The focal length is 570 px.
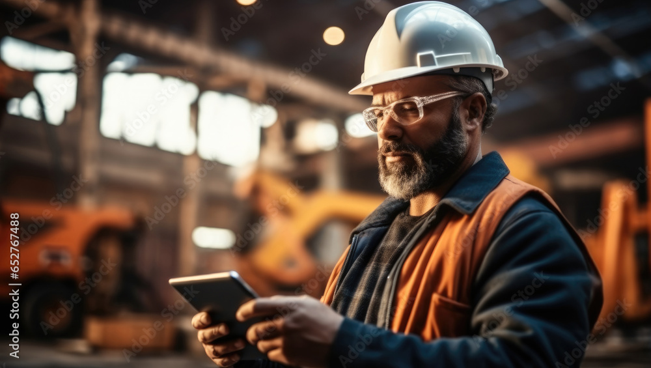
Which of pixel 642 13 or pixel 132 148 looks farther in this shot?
pixel 132 148

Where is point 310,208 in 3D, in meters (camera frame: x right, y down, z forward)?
(-0.25, 0.41, 9.32)

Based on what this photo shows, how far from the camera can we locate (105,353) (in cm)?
752

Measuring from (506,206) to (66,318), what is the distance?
824 cm

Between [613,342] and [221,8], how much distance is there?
33.5 feet

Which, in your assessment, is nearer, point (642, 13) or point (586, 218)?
point (642, 13)

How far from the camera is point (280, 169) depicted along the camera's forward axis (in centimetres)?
1320

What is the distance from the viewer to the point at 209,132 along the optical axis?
1271 cm

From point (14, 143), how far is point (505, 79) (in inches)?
379

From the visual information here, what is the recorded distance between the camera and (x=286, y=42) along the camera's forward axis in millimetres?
12273

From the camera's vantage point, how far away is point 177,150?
13508 millimetres

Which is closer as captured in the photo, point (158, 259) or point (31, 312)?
point (31, 312)

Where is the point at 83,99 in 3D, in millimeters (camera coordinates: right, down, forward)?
(-3860, -1351, 9055)

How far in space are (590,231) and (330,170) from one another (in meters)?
5.42

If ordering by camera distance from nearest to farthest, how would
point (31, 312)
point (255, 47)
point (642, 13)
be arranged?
point (31, 312)
point (642, 13)
point (255, 47)

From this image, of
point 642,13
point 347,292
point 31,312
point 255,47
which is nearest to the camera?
point 347,292

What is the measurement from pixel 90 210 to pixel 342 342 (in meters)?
7.75

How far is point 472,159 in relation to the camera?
5.83 ft

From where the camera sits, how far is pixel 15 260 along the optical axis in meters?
7.25

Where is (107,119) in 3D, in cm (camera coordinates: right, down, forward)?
(-457, -135, 1188)

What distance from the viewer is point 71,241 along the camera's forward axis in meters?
7.80

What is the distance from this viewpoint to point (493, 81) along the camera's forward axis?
183cm

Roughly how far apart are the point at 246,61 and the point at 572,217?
8287 mm
